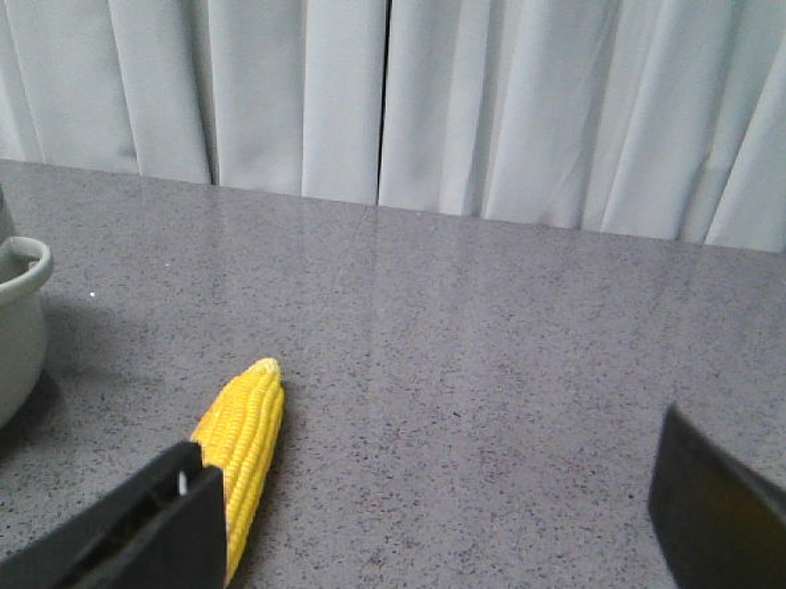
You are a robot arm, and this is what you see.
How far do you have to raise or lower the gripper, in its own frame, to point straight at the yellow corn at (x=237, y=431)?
Down: 129 mm.
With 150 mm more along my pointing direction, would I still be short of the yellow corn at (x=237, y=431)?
Yes.
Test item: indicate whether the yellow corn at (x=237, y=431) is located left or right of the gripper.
Left.
